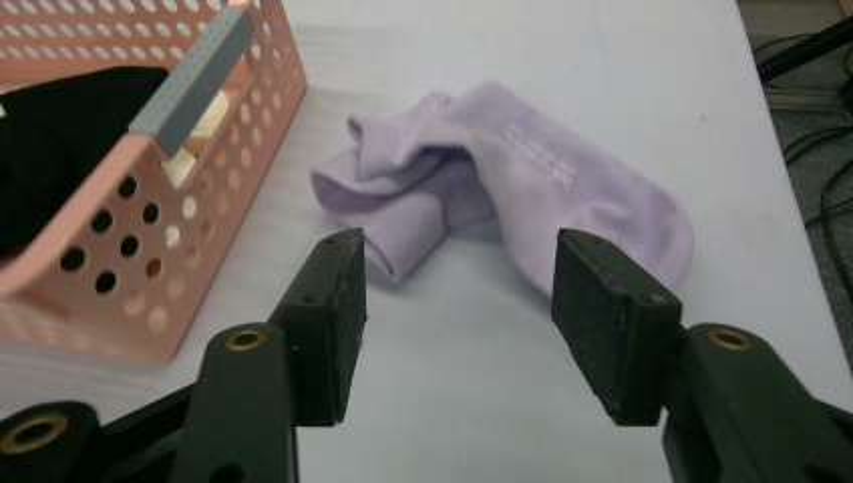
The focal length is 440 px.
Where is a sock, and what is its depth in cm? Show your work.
Location: (524, 182)
Edges: (315, 170), (675, 203)
Size in pixels = √((675 − 315)² + (203 − 170)²) = 362 px
Actual size ≈ 16.1 cm
Depth = focal length × actual size ÷ size in pixels = 440 × 16.1 ÷ 362 = 19.6 cm
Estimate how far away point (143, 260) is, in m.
0.16
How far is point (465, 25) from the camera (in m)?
0.30
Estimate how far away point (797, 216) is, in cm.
19.0
